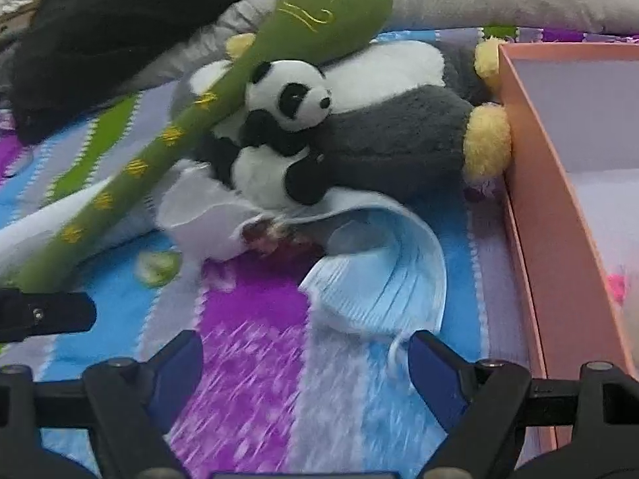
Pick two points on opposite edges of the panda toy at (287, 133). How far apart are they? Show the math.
Actual size: about 9.8 cm
Edges: (245, 197), (324, 79)
Size in pixels = sqrt((324 - 245)^2 + (197 - 79)^2) = 142 px
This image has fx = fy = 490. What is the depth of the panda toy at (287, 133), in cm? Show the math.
Depth = focal length * actual size / size in pixels = 490 * 9.8 / 142 = 33.8 cm
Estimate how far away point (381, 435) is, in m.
0.23
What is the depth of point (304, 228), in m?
0.34
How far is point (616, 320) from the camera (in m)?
0.14
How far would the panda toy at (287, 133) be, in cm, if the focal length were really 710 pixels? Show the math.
Depth = focal length * actual size / size in pixels = 710 * 9.8 / 142 = 49.0 cm
